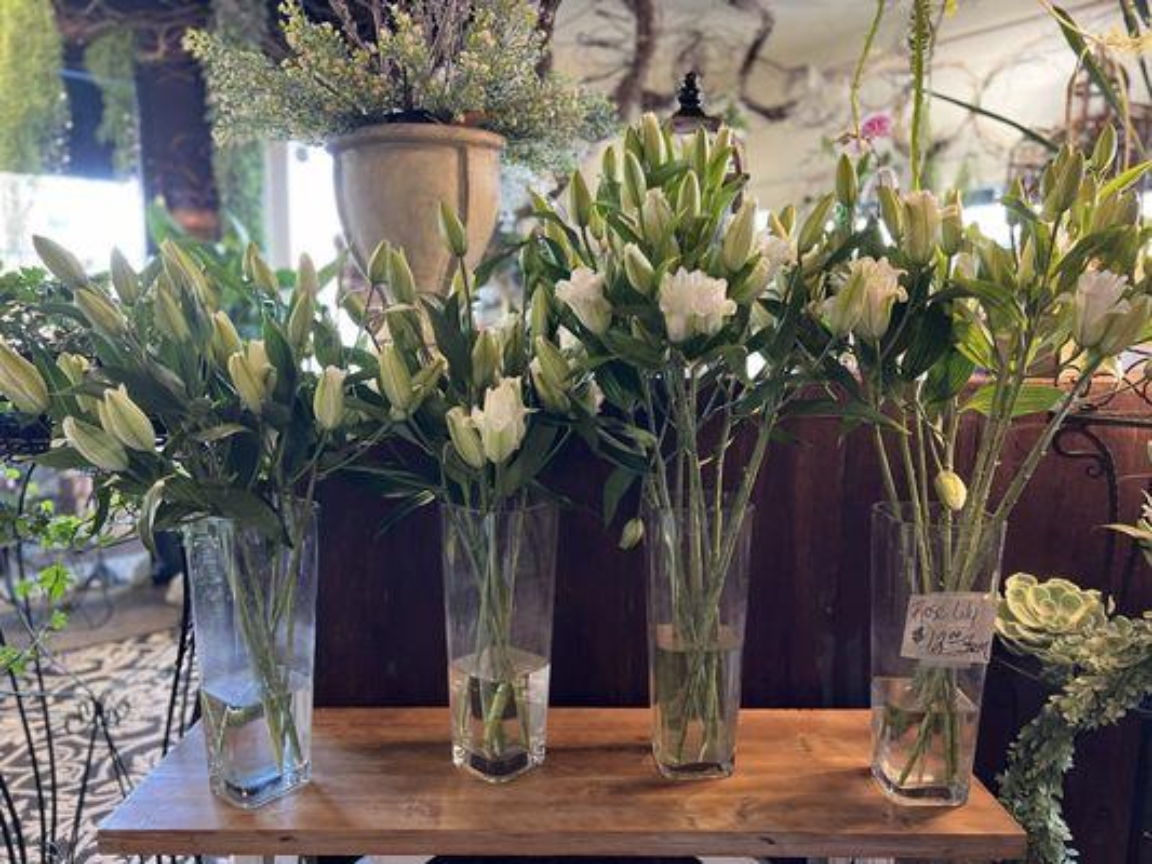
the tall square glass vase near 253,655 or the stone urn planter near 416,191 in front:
The tall square glass vase
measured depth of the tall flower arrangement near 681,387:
1.4 meters
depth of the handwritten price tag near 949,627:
1.4 meters
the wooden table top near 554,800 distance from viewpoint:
1.4 meters
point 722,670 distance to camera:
1.4 meters
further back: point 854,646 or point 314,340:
Point 854,646
